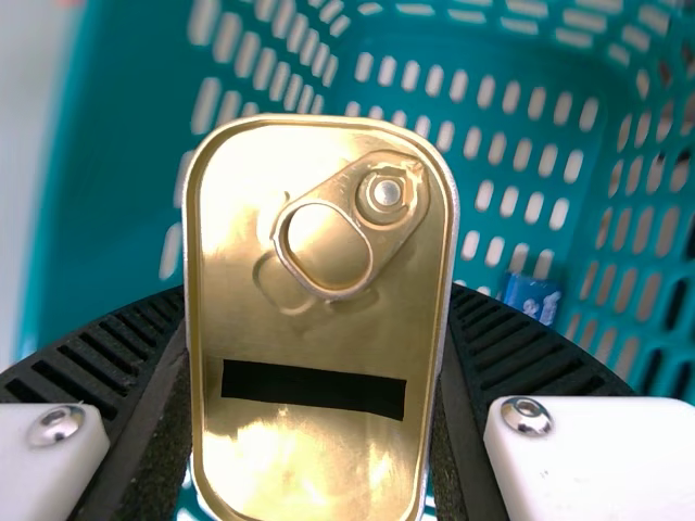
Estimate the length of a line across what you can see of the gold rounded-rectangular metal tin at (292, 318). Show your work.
True size: about 5.8 cm
Endpoints: (187, 318), (446, 318)
Apparent size = 446 - 187 = 259 px
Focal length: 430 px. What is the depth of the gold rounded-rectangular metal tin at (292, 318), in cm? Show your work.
Depth = focal length * true size / apparent size = 430 * 5.8 / 259 = 9.6 cm
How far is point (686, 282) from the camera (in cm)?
19.1
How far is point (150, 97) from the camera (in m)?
0.158
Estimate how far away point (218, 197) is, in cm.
9.2
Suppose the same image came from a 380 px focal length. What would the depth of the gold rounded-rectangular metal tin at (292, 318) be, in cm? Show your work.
Depth = focal length * true size / apparent size = 380 * 5.8 / 259 = 8.5 cm
